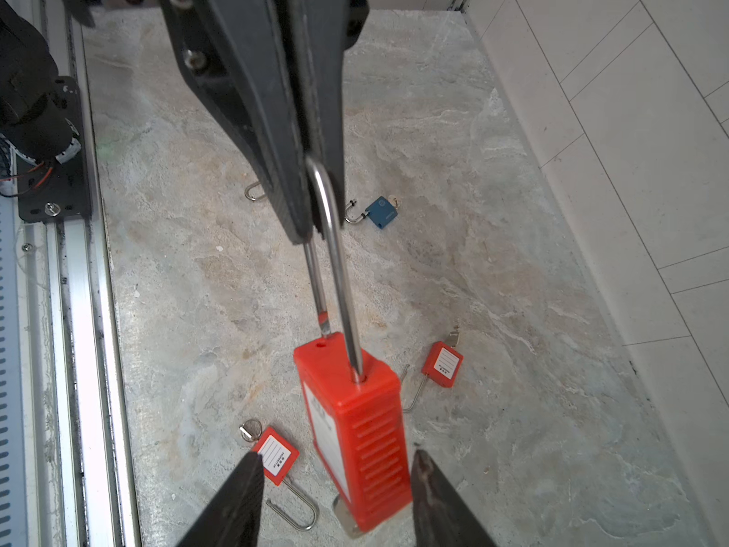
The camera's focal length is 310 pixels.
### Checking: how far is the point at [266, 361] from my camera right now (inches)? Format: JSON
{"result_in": 14.4}

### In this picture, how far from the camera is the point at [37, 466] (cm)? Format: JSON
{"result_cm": 25.7}

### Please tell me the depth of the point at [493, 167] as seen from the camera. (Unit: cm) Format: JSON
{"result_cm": 60.0}

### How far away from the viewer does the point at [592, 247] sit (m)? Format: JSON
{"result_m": 0.598}

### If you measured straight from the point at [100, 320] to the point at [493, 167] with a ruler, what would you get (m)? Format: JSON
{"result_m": 0.646}

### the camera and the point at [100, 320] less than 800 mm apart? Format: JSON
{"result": true}

